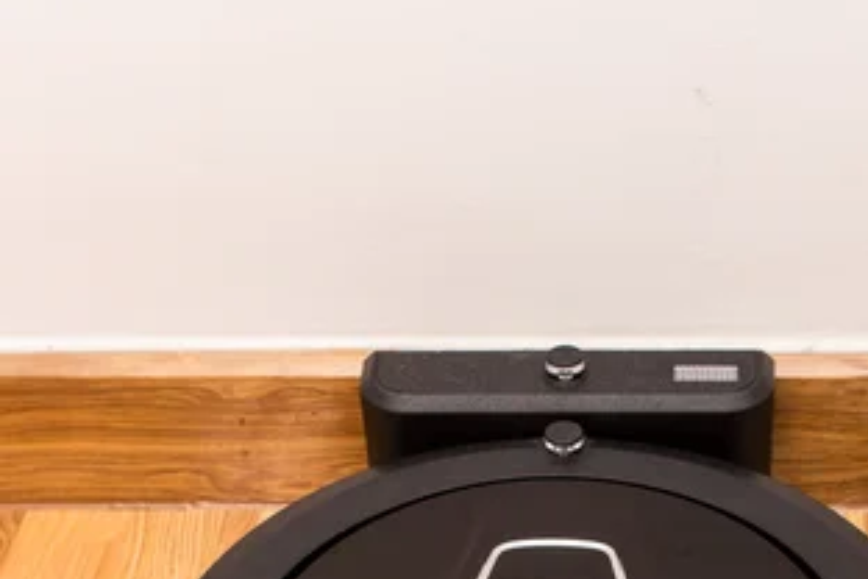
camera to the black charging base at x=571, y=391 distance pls approx. 143 cm
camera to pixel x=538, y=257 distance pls approx. 145 cm
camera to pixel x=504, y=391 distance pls approx. 143 cm
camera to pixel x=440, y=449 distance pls approx. 143 cm
